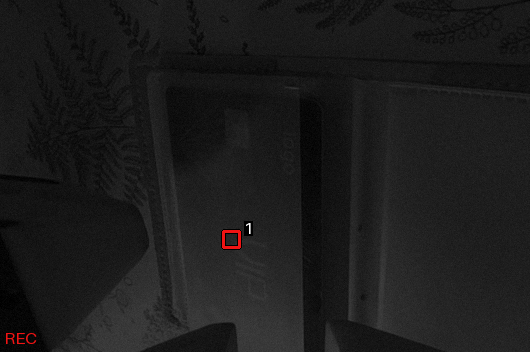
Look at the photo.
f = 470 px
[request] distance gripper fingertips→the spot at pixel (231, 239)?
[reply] approx. 5.4 centimeters
